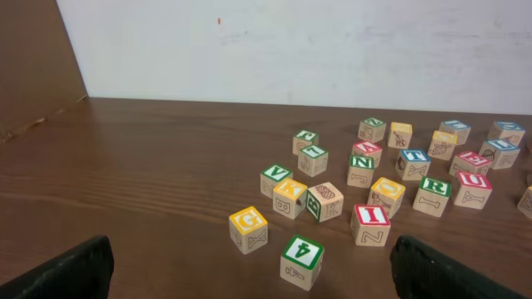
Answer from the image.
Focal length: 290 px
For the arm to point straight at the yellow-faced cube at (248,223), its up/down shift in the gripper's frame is 121 mm down.
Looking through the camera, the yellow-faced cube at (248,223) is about 288 mm away.
